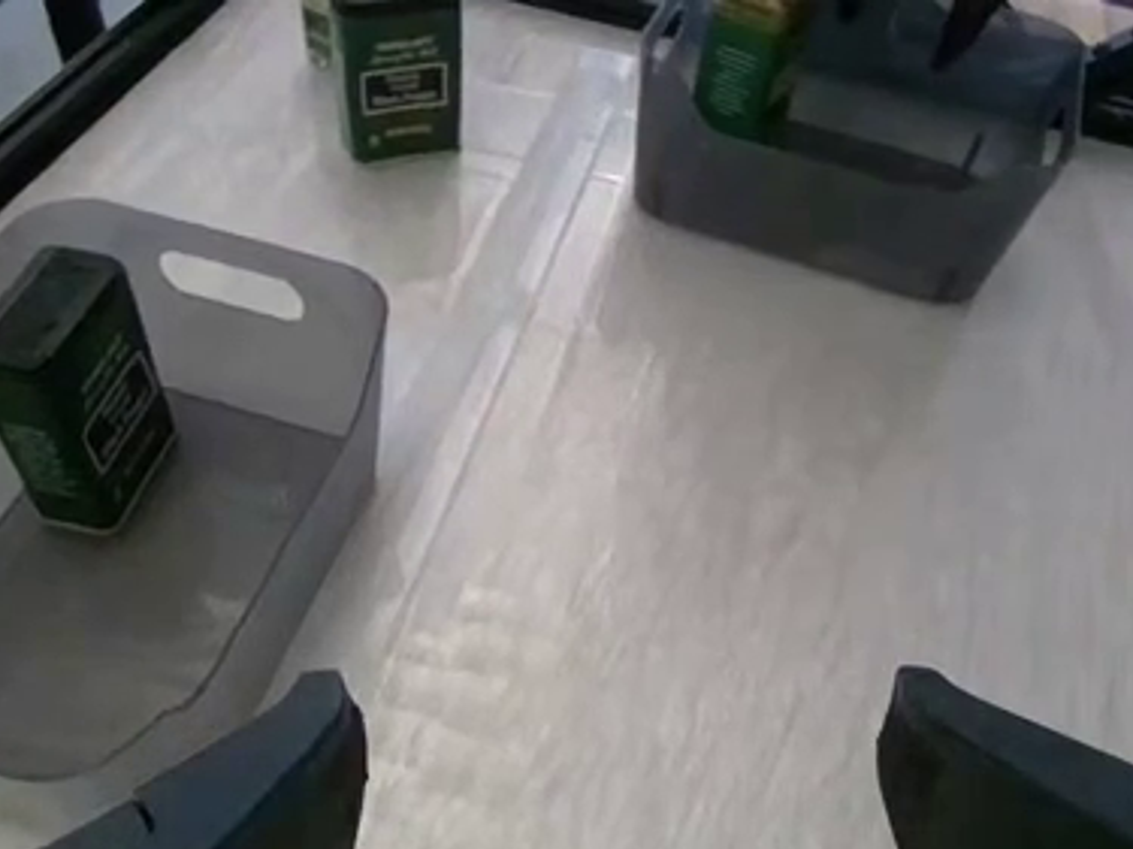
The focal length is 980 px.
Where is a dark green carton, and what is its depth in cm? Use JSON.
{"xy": [58, 367], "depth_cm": 32.8}
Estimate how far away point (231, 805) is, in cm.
7.3
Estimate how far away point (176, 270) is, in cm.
40.7
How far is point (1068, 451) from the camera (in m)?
0.443
